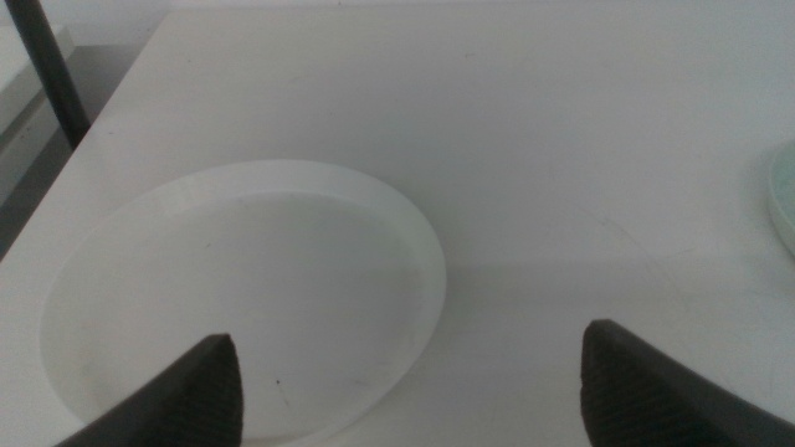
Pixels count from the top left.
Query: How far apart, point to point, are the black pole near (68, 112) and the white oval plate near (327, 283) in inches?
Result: 9.9
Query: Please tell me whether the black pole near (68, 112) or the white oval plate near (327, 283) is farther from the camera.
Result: black pole
